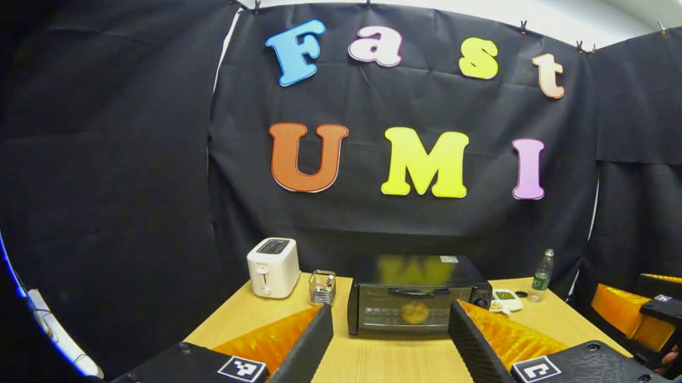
The spot at pixel <621, 192> has a depth from the camera of 62 cm.
The black electric oven seen at <412, 296> has a depth from the camera of 51 cm.
The white toaster seen at <273, 266> has a depth from the camera of 70 cm.
